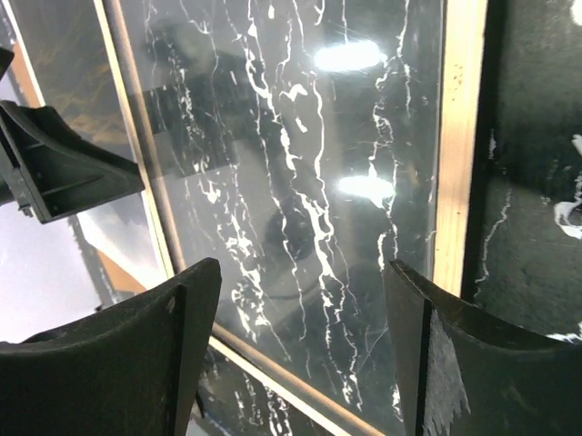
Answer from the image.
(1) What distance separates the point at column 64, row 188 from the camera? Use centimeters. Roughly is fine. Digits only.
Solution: 35
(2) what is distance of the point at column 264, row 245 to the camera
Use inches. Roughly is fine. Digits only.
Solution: 13
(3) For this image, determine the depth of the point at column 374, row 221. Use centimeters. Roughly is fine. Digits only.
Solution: 24
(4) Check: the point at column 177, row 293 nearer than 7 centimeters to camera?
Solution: no
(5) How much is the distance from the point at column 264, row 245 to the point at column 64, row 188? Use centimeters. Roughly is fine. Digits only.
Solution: 18
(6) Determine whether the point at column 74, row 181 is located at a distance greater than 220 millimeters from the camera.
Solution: yes
